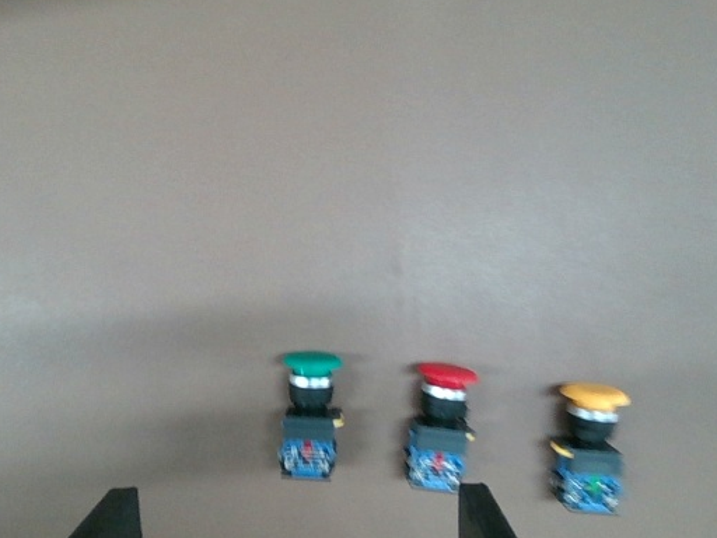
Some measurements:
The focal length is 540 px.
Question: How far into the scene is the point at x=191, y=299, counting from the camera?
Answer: 36.6 centimetres

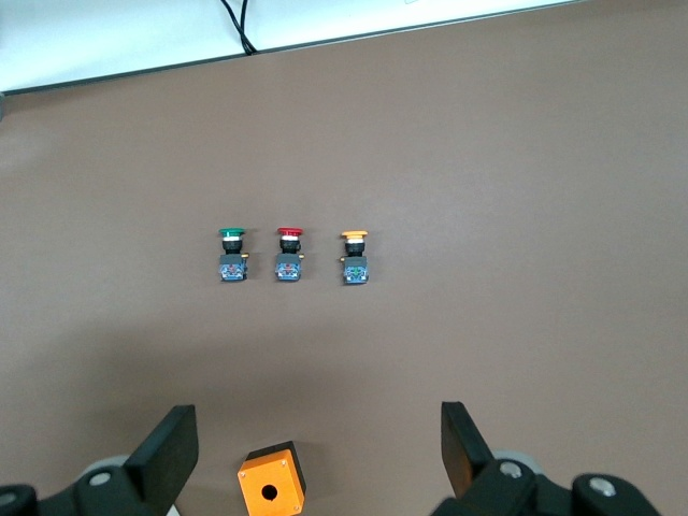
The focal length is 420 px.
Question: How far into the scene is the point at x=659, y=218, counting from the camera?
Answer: 62.1 centimetres

